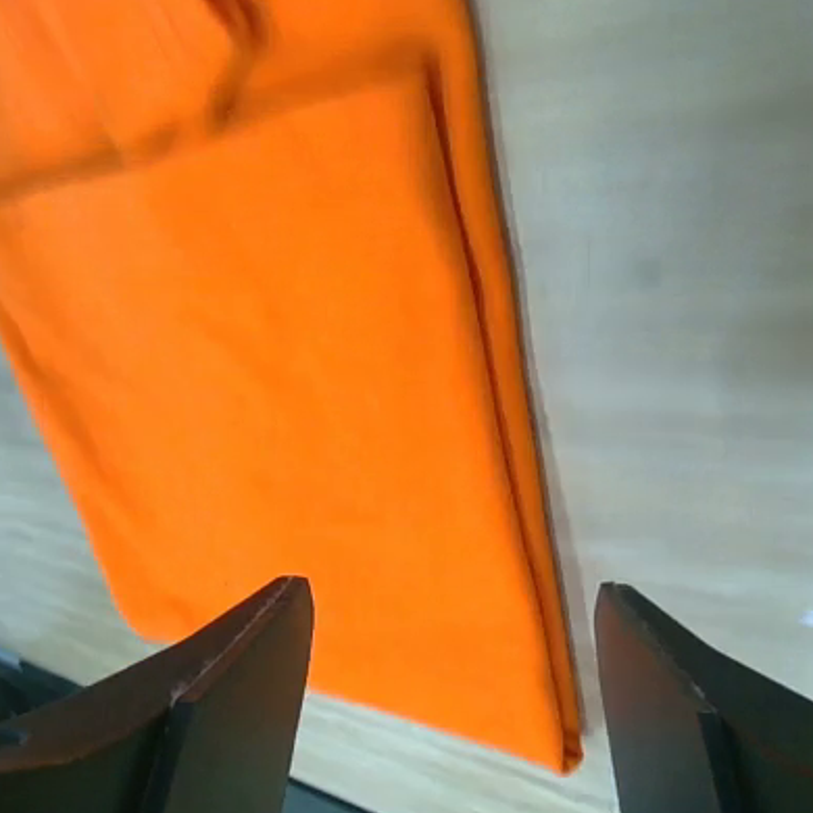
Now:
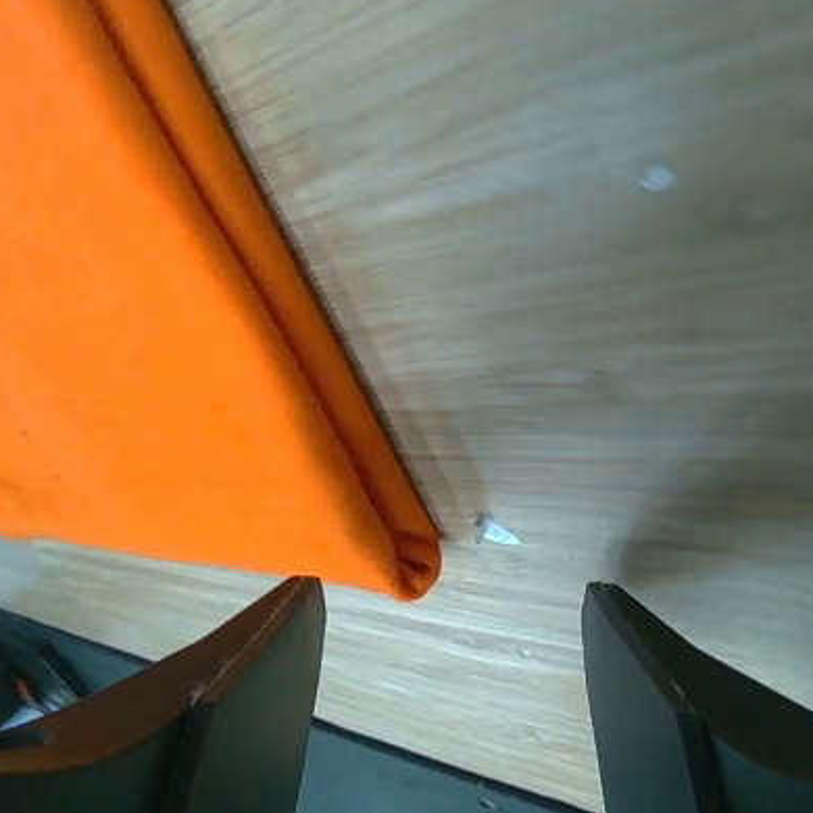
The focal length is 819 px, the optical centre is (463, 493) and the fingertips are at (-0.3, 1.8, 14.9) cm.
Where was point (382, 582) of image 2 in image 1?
[544, 758]
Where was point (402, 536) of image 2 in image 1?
[565, 732]
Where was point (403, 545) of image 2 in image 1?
[564, 738]
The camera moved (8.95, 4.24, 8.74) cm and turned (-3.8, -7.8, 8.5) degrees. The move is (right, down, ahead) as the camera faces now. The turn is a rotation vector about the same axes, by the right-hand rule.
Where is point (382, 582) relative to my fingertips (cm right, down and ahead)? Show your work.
Match in image 1: (544, 758)
Lens distortion: small
Without the rotation = (544, 758) rotated by (3.8, 7.8, -8.5) degrees = (691, 682)
Disparity in x = 691 - 382 = 309 px
Pixels from centre = 691 - 463 = 228 px
Depth = (focal length * move right - pixels from centre * move ahead) / disparity = (819 * 8.95 - 228 * 8.74) / 309 = (7330.05 - 1992.72) / 309 = 5337.33 / 309 = 17.3 cm
Right of the camera = (x - centre x) * depth / focal length = (382 - 463) * 17.3 / 819 = -1.7 cm
Down from the camera = (y - centre y) * depth / focal length = (582 - 493) * 17.3 / 819 = 1.9 cm
Offset = (right, down, depth) - fingertips = (-1.7, 1.9, 17.3) - (-0.3, 1.8, 14.9) = (-1.4, 0.1, 2.4) cm
Between the fingers? no
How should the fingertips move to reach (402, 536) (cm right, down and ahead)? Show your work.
Match in image 1: (565, 732)
Lens distortion: small
Without the rotation = (565, 732) rotated by (3.8, 7.8, -8.5) degrees = (709, 654)
Disparity in x = 709 - 402 = 307 px
Pixels from centre = 709 - 463 = 246 px
Depth = (focal length * move right - pixels from centre * move ahead) / disparity = (819 * 8.95 - 246 * 8.74) / 307 = (7330.05 - 2150.04) / 307 = 5180.01 / 307 = 16.9 cm
Right of the camera = (x - centre x) * depth / focal length = (402 - 463) * 16.9 / 819 = -1.3 cm
Down from the camera = (y - centre y) * depth / focal length = (536 - 493) * 16.9 / 819 = 0.9 cm
Offset = (right, down, depth) - fingertips = (-1.3, 0.9, 16.9) - (-0.3, 1.8, 14.9) = (-1.0, -0.9, 2.0) cm
Between the fingers? no
